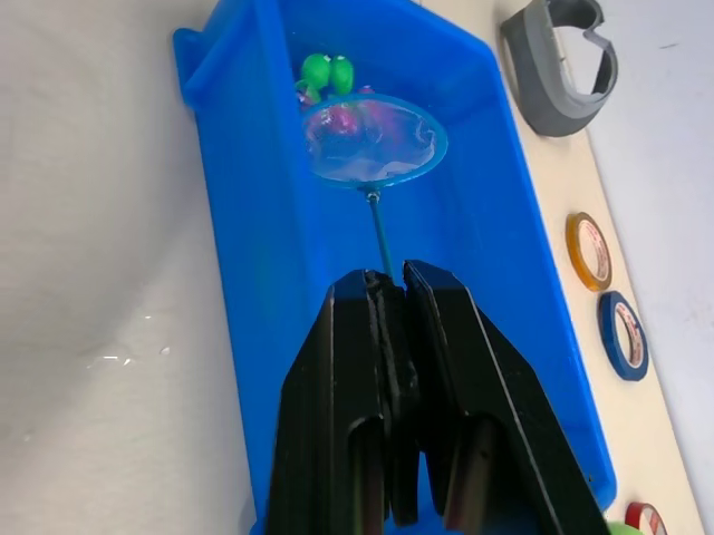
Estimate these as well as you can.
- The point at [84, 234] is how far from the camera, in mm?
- 173 mm
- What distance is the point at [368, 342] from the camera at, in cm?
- 6.4 cm
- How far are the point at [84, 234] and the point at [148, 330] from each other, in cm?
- 4.6 cm
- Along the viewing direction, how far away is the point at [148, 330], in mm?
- 181 mm
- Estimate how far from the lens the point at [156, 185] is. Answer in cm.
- 19.8 cm
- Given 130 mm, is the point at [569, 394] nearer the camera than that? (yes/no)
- no
